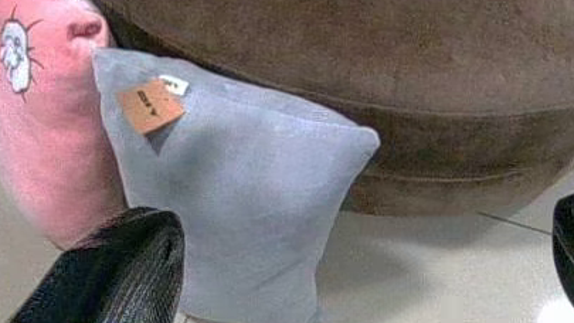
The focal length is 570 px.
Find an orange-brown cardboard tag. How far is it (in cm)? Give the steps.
Position in the image: (149, 106)
Endpoints: (126, 116), (170, 94)
Apparent span = √((170 - 126)² + (116 - 94)²) = 49 px
Physical span ≈ 4.4 cm
Distance from the camera = focal length × physical span / apparent span = 570 × 4.4 / 49 = 51.2 cm
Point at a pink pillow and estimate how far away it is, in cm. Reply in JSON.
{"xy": [54, 163], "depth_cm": 70.6}
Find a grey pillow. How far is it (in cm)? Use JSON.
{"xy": [257, 167], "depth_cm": 50.7}
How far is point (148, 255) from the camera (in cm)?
8.5
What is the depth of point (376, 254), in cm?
84.3
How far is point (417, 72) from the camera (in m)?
0.529
